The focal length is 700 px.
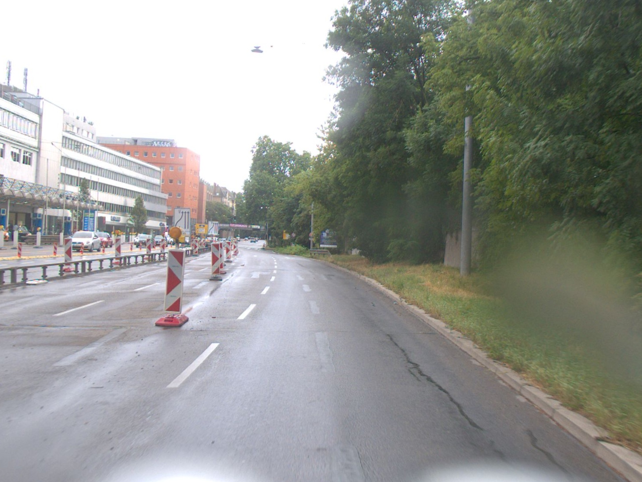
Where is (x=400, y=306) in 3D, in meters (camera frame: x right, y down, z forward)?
(1.94, 1.53, 17.00)

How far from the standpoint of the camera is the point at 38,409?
20.9ft

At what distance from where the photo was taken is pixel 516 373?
7.82 metres

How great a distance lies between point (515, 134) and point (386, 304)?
6010mm

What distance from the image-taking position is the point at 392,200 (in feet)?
115

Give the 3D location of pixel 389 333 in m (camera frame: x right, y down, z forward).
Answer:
(1.16, 1.49, 11.89)

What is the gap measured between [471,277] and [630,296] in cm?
1296

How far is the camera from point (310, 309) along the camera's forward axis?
1567cm

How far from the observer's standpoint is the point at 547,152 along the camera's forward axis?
1071 centimetres

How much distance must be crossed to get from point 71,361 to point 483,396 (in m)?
5.04

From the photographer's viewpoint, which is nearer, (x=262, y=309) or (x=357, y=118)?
(x=262, y=309)

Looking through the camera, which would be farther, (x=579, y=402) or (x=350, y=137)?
(x=350, y=137)

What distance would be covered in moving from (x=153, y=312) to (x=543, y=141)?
27.6 ft

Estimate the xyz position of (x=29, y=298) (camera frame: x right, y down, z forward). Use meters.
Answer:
(-7.06, 1.32, 17.19)

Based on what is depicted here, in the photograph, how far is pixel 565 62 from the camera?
10.9 metres

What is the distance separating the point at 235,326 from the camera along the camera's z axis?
12.5 metres

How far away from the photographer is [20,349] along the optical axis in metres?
9.81

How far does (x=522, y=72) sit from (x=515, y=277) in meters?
11.5

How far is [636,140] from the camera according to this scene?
1038 cm

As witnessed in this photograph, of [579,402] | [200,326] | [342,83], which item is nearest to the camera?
[579,402]

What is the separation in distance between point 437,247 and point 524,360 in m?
23.2

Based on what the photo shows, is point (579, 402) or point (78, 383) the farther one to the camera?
point (78, 383)

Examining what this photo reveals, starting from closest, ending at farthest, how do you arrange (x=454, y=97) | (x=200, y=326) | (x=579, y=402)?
(x=579, y=402) < (x=200, y=326) < (x=454, y=97)
